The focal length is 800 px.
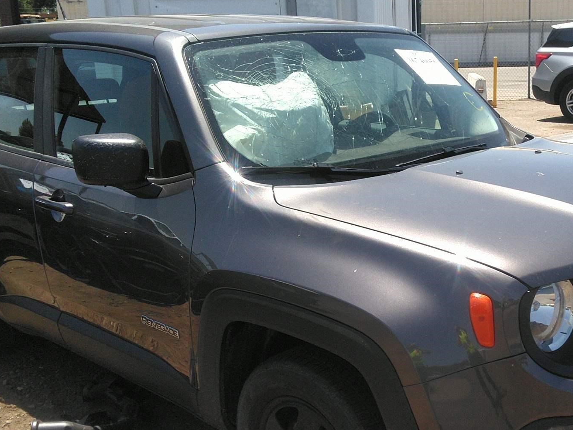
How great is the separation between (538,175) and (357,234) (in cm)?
81

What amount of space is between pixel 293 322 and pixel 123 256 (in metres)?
1.00

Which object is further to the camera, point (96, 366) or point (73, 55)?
point (96, 366)

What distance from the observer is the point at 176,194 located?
3077 mm

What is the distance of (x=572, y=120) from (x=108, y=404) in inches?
498

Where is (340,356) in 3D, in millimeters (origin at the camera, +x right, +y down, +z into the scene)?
(167, 437, 2449)

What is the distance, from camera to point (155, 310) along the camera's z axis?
317cm

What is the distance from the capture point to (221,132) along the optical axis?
3.06m

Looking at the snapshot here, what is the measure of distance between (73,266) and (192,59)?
3.49ft

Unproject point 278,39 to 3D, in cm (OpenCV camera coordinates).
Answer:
(-3, -74, 348)

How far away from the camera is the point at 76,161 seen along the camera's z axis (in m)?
3.02

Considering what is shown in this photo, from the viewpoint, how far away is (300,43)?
351 cm

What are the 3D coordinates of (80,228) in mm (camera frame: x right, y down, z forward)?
(-852, 64, 3502)

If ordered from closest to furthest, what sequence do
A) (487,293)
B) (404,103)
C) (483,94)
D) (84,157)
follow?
(487,293)
(84,157)
(404,103)
(483,94)

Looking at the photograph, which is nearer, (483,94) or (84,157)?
(84,157)

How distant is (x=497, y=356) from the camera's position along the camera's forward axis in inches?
84.5

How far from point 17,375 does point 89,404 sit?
0.74 meters

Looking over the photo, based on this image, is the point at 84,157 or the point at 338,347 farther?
the point at 84,157

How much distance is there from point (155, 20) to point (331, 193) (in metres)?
1.52

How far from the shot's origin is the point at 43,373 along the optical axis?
473cm

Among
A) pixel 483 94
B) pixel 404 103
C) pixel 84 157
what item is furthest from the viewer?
pixel 483 94

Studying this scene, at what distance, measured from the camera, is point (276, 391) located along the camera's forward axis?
2694mm

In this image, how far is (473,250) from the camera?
2.28m
